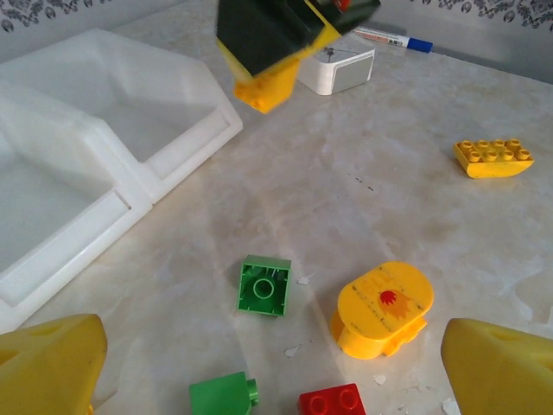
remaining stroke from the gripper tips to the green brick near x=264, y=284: 11 centimeters
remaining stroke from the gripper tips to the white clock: 35 centimeters
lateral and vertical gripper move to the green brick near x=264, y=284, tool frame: 1 centimeter left, 7 centimeters down
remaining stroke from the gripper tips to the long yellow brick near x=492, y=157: 23 centimeters
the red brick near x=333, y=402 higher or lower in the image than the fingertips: lower
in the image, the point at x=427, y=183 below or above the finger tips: above
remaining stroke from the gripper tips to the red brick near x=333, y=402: 4 centimeters
